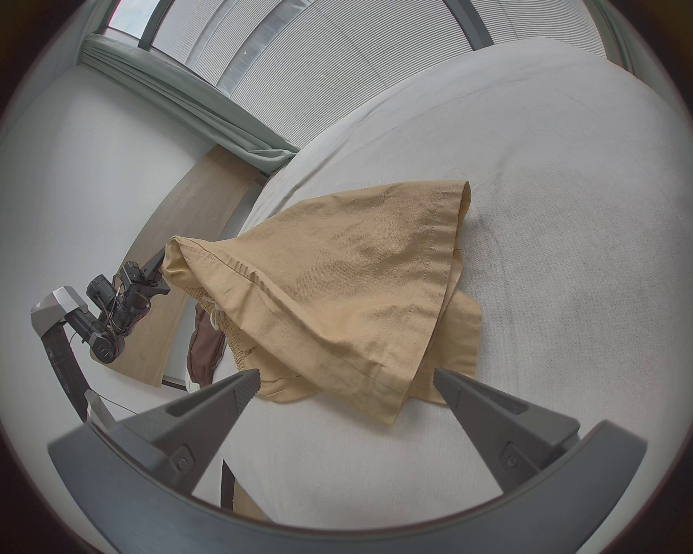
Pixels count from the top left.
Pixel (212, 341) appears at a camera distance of 0.426m.
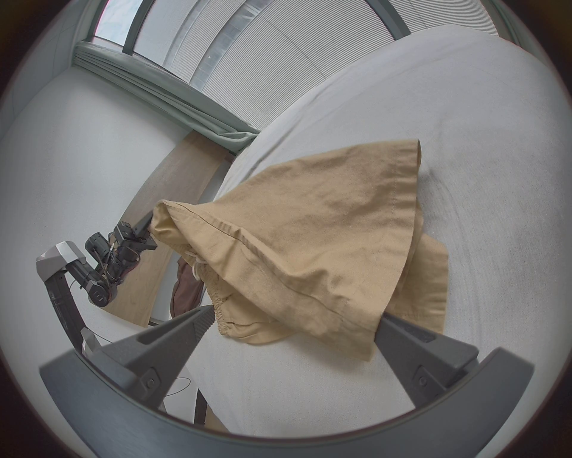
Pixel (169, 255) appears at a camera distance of 0.797m.
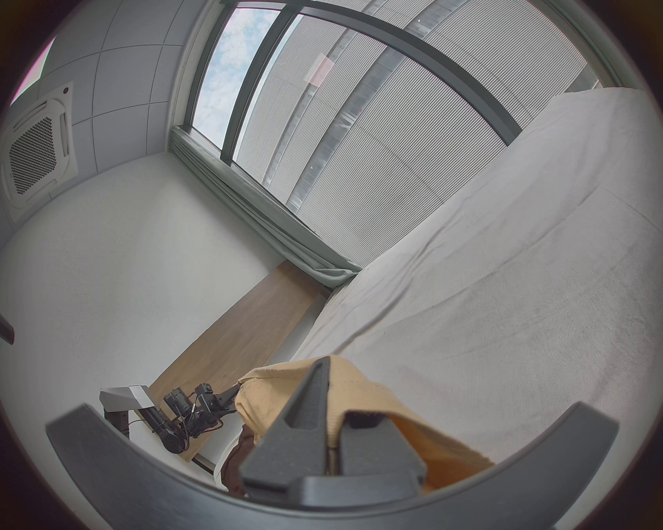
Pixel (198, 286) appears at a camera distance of 1.015m.
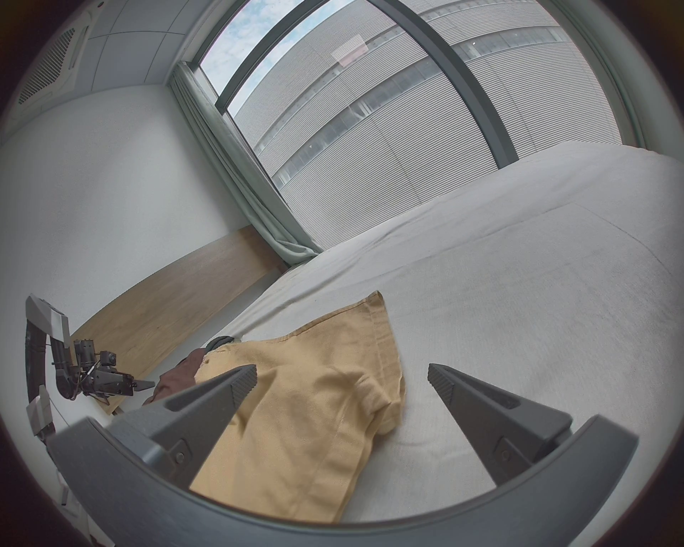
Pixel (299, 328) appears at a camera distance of 0.370m.
